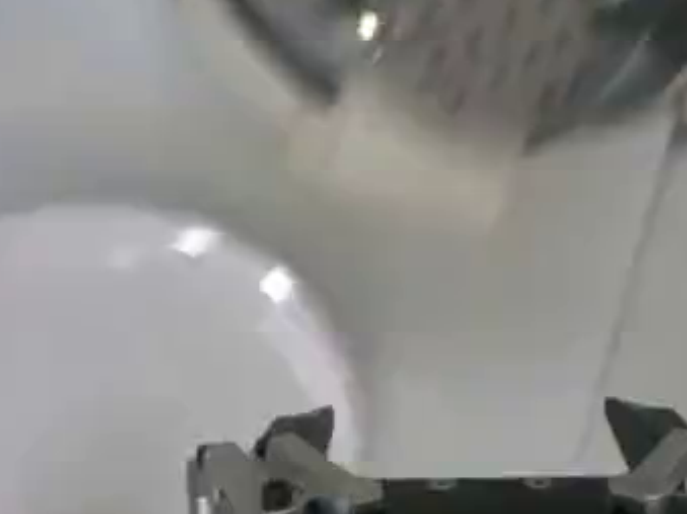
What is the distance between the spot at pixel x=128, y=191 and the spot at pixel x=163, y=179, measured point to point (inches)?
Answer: 0.8 in.
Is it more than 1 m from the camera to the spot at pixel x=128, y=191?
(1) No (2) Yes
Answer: 1
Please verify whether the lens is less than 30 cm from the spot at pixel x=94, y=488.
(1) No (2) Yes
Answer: 1
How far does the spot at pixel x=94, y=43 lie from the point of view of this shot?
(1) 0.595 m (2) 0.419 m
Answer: 2
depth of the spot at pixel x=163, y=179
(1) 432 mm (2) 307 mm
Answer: 1
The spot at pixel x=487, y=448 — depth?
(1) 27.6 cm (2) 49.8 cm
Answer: 2
